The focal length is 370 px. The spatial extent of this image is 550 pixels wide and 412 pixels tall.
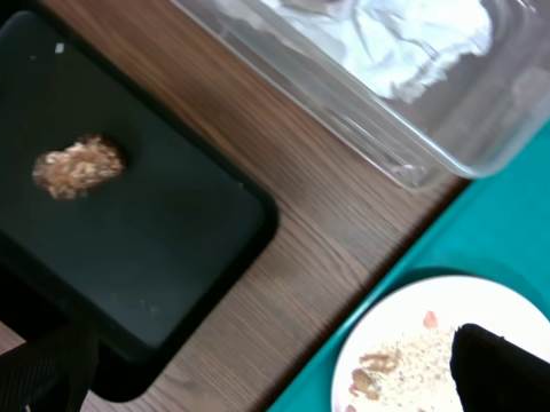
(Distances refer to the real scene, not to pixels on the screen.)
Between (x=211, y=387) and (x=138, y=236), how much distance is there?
137 mm

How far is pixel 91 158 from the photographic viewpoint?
0.896 feet

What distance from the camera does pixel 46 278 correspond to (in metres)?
0.30

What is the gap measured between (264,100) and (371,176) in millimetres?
106

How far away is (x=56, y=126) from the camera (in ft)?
0.96

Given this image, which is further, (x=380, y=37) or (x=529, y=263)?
(x=529, y=263)

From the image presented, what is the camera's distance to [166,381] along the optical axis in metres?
0.30

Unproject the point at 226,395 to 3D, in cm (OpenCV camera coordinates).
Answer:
(-4.0, 15.6, 30.4)

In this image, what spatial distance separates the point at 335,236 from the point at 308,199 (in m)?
0.04

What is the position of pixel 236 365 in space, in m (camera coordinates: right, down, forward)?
(-0.032, 0.131, 0.304)

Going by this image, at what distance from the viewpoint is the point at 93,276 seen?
297 millimetres

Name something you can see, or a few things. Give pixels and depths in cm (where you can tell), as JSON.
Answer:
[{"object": "clear bin", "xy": [447, 126]}, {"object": "black bin", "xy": [172, 239], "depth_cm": 29.8}]

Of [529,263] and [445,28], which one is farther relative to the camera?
[529,263]

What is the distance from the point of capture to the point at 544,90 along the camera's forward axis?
0.663ft

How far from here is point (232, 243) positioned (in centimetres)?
29.9

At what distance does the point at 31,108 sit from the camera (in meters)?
0.29

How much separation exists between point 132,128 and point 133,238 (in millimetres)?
87
